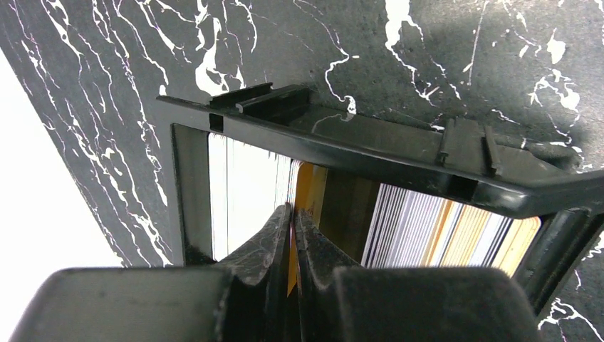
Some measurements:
- What's the range from the camera to pixel x=111, y=50?
- Roughly 24.8 cm.
- So how far away from us is pixel x=85, y=88 in this picture?
- Roughly 28.3 cm.
- Depth estimate for pixel x=206, y=152, please.
- Roughly 14.4 cm.
- Work out how far pixel x=235, y=100 is from the camera's viewpoint.
- Roughly 13.7 cm.
- Would you say pixel x=226, y=170 sits under 30 cm away from the camera? Yes or no?
- Yes.
- how far away is pixel x=111, y=50 from pixel x=206, y=152
- Roughly 17.6 cm.
- What's the distance from my viewpoint to pixel x=60, y=39?
- Roughly 27.4 cm.
- Has pixel x=190, y=135 got more than 30 cm of space between it and the camera? Yes or no?
- No.
